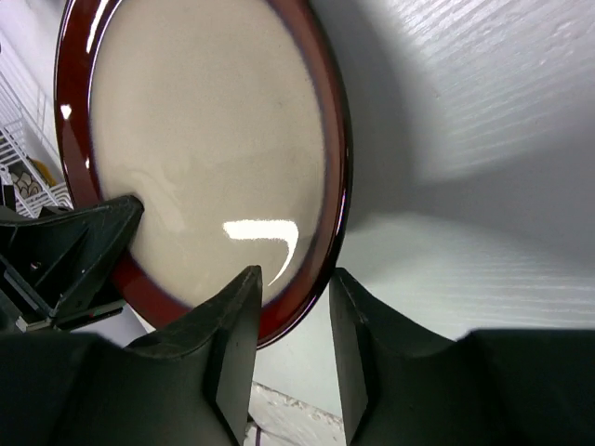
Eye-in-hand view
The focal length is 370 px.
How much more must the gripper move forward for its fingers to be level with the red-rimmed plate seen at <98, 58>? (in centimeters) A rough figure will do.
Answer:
Close to 14 cm.
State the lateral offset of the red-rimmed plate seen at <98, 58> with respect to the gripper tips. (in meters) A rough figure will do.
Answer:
About 0.12 m to the left.
